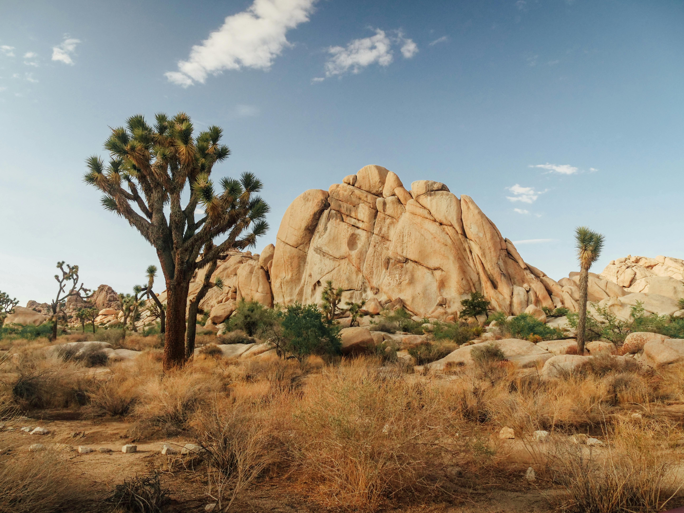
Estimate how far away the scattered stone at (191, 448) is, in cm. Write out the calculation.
Edges: (180, 450), (203, 447)
True size ≈ 29.5 cm
Apparent size = sqrt((203 - 180)^2 + (450 - 447)^2) = 23 px
Focal length ≈ 380 px
Distance = focal length * true size / apparent size = 380 * 29.5 / 23 = 487.4 cm
